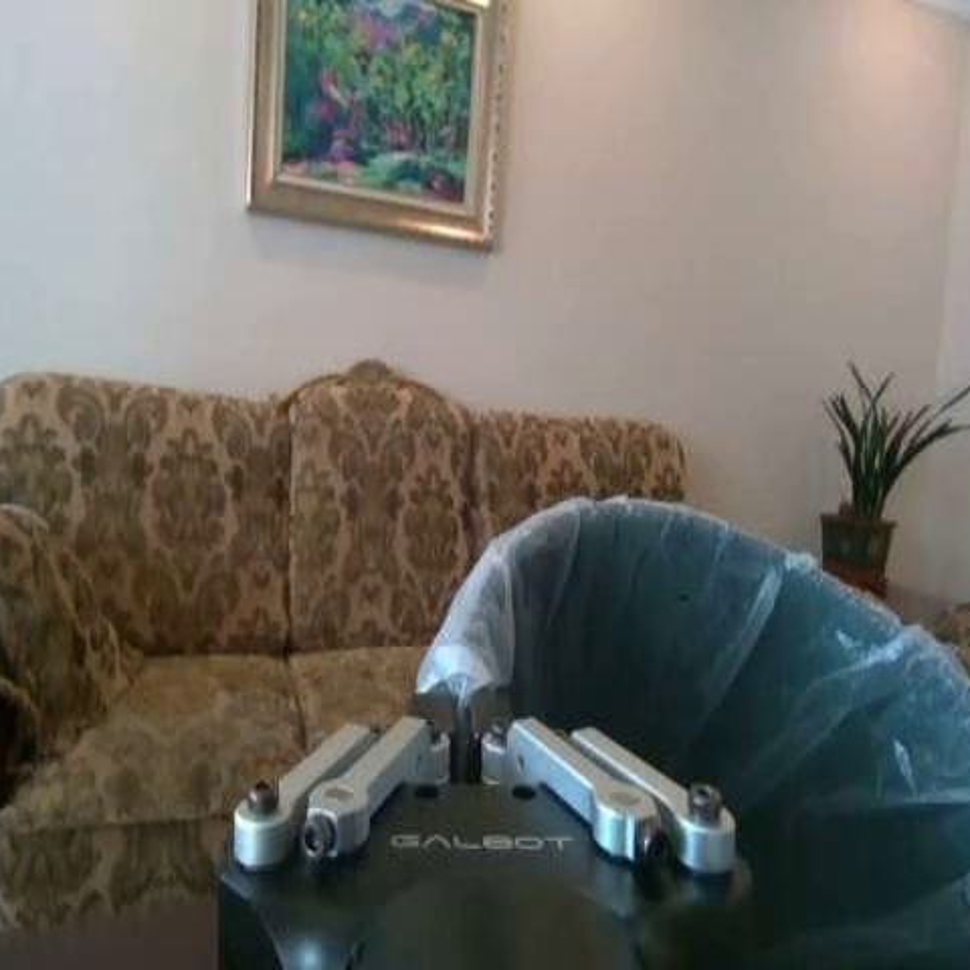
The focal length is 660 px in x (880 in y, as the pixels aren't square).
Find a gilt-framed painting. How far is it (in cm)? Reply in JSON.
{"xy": [374, 91], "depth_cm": 205.6}
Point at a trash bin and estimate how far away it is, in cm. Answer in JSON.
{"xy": [896, 807], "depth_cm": 27.0}
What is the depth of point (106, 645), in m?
1.363
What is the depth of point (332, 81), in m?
2.013
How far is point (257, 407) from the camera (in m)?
1.796
